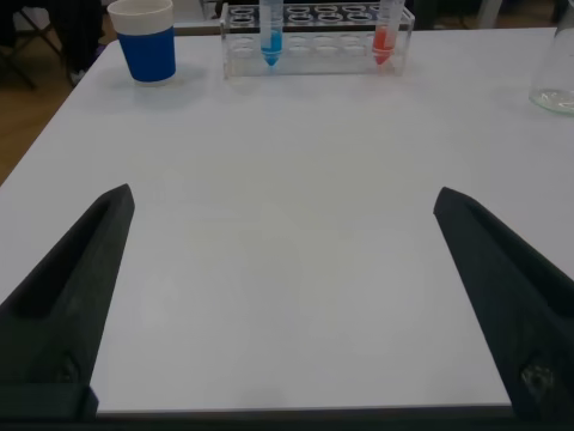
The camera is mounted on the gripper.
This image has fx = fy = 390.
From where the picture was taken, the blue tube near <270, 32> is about four hundred eighty-one millimetres away.
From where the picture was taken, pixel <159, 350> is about two hundred thirty-three millimetres away.
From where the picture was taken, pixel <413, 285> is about two hundred seventy-seven millimetres away.
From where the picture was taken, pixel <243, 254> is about two hundred ninety-one millimetres away.
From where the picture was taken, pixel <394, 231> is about three hundred fourteen millimetres away.
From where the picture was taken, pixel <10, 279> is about two hundred sixty-four millimetres away.
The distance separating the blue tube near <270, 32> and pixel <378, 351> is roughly four hundred millimetres.
